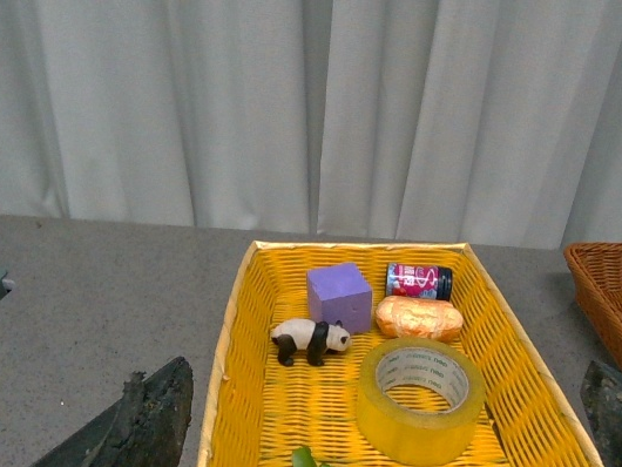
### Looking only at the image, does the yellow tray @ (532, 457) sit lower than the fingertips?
Yes.

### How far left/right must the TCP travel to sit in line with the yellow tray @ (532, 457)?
About 14.6 centimeters to the right.

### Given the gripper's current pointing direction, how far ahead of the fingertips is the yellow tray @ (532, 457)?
About 18.0 centimeters.

